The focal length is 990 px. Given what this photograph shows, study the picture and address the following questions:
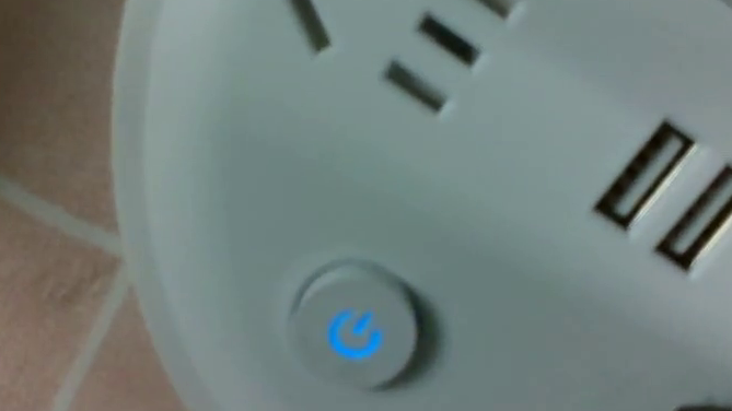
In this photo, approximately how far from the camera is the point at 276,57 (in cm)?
11.5

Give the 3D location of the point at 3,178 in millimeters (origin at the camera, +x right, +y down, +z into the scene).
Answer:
(-54, -4, 149)

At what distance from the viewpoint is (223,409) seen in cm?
12.8

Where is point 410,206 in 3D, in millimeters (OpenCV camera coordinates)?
(5, 0, 117)

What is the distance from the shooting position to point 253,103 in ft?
0.381

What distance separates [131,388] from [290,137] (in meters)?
0.064

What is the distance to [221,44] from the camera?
11.5 centimetres

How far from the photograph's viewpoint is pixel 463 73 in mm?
112

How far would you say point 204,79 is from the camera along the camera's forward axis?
0.382 ft

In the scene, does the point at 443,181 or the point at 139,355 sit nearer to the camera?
the point at 443,181

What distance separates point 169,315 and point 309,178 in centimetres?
2.7

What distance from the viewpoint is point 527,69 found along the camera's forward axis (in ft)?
0.365

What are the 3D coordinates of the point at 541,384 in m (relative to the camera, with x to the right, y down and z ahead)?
(0.022, 0.022, 0.122)

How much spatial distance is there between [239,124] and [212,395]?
0.120 ft

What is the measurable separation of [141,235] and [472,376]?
0.045 metres

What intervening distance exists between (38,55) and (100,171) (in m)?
0.019

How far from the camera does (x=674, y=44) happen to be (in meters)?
0.109

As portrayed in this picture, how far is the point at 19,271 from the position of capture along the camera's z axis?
153mm
